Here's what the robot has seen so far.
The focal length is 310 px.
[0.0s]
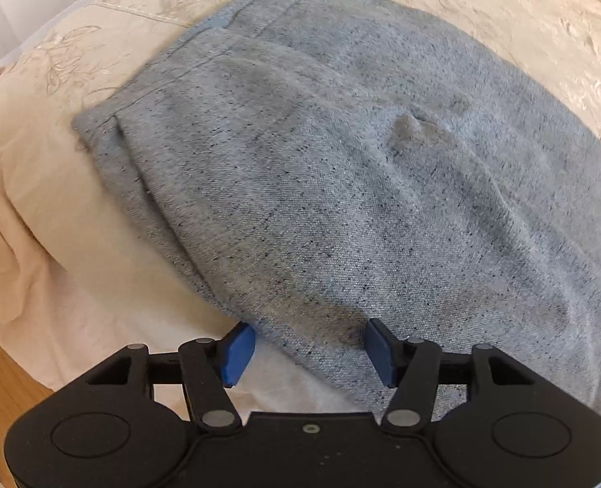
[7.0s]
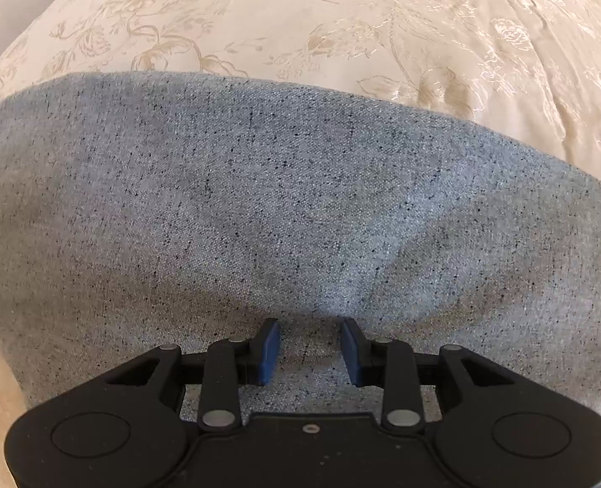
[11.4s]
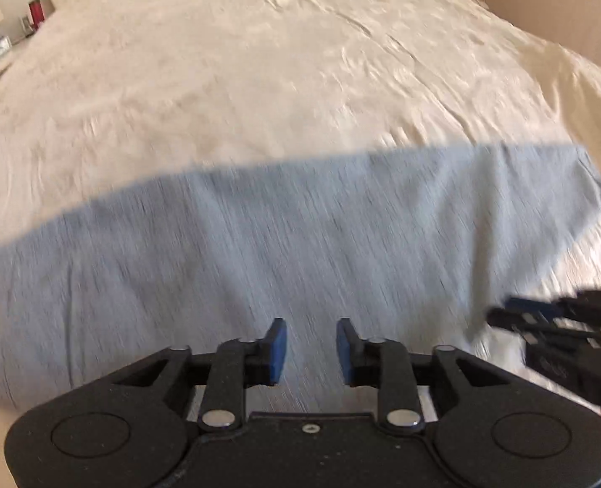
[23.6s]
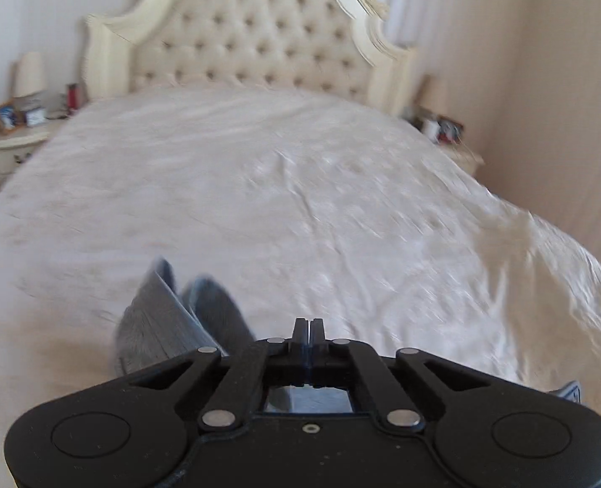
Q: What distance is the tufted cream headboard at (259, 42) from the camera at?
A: around 136.1 cm
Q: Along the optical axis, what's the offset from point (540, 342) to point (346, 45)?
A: around 97.2 cm
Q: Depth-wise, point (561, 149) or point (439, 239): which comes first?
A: point (439, 239)
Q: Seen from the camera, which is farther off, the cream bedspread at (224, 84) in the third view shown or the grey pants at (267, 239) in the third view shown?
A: the cream bedspread
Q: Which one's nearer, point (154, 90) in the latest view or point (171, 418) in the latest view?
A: point (171, 418) in the latest view
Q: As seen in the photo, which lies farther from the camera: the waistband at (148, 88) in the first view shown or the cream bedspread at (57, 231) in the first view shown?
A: the waistband
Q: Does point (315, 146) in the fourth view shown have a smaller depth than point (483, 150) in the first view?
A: no
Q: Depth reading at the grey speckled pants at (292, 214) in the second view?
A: around 13.9 cm
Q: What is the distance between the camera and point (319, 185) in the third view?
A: around 32.7 cm
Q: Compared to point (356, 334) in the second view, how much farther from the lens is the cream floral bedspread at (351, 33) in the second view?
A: around 9.3 cm
